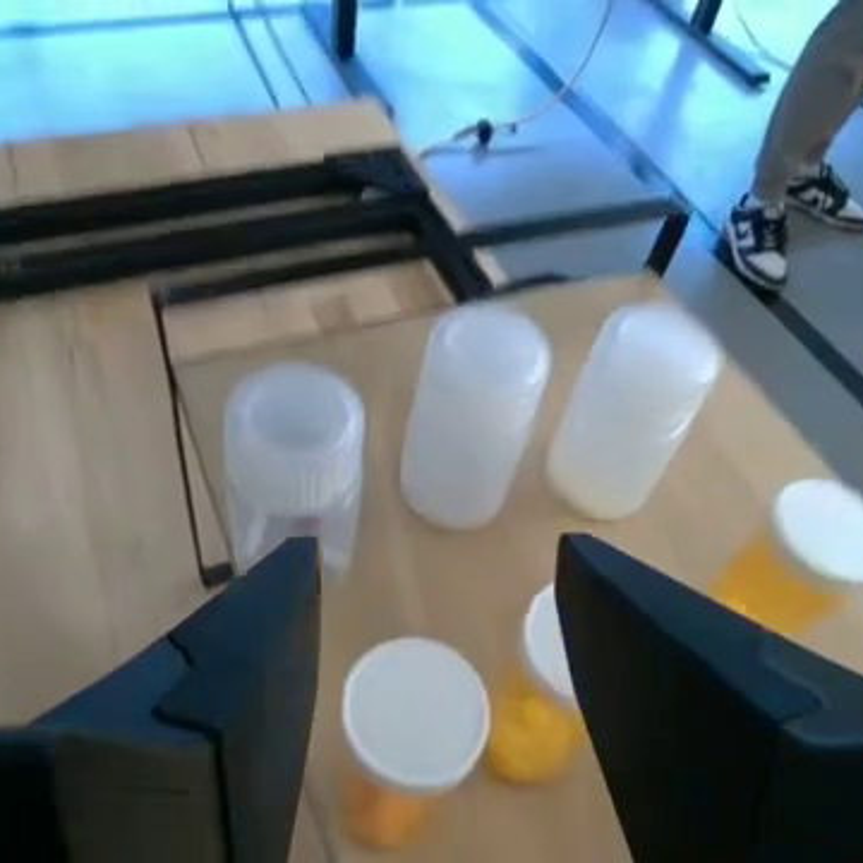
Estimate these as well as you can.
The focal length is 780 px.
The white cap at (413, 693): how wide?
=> About 1.0 inches, judging by the image.
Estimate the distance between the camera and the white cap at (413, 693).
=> Estimated at 5.3 inches.
